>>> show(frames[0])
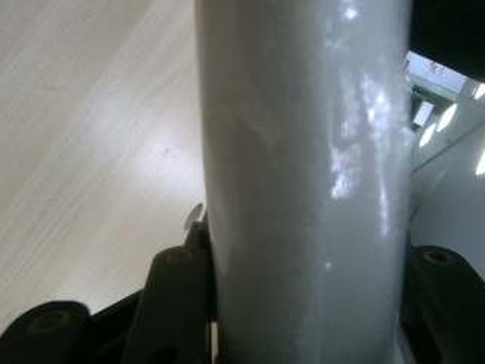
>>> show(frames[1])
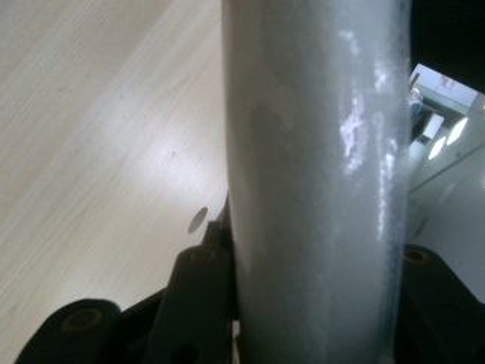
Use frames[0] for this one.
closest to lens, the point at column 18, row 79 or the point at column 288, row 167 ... point at column 288, row 167
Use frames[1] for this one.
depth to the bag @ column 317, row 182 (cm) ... 6
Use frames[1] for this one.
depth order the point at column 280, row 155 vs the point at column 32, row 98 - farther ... point at column 32, row 98
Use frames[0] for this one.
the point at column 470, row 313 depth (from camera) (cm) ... 6
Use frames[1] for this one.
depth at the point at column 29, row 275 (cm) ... 26
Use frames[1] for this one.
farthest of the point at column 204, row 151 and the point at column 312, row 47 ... point at column 204, row 151
